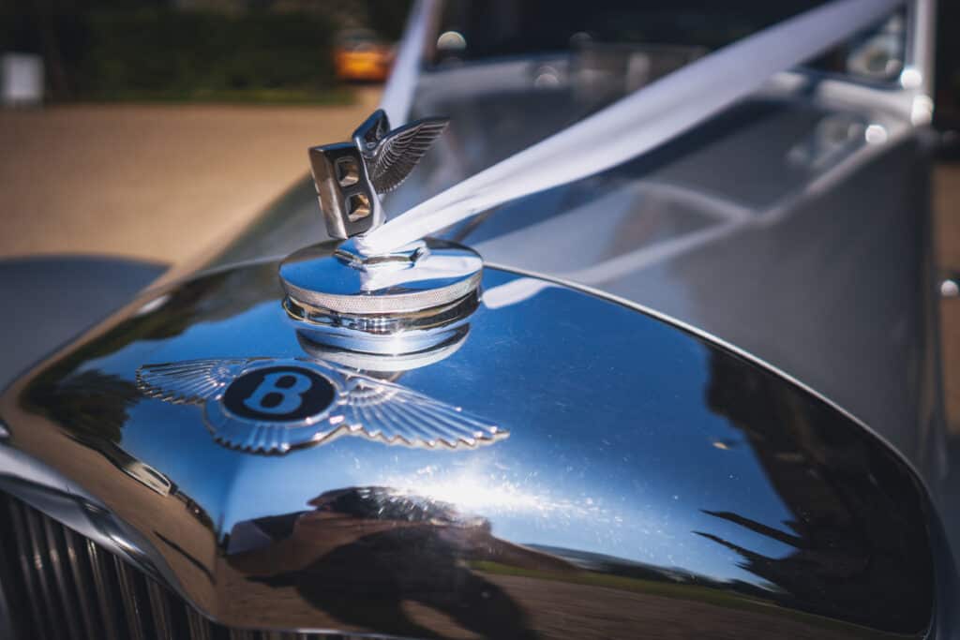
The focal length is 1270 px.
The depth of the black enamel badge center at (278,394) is 47 cm.
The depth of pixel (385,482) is 45 cm.
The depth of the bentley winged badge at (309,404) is 46 cm.
